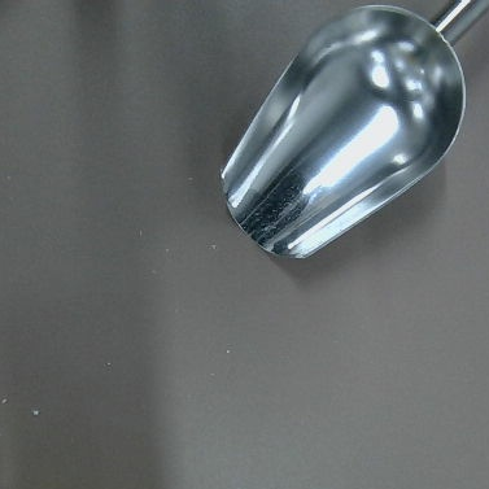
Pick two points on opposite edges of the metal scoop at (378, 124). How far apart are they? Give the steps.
True span ≈ 9.7 cm
Endpoints: (297, 56), (432, 169)
Apparent span = √((432 - 297)² + (169 - 56)²) = 176 px
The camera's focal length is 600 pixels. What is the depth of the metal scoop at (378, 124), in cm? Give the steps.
Depth = focal length · true span / apparent span = 600 · 9.7 / 176 = 33.1 cm
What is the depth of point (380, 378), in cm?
36.5
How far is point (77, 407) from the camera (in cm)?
35.7
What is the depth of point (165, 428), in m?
0.36
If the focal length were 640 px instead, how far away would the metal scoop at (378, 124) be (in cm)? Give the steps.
Depth = focal length · true span / apparent span = 640 · 9.7 / 176 = 35.3 cm
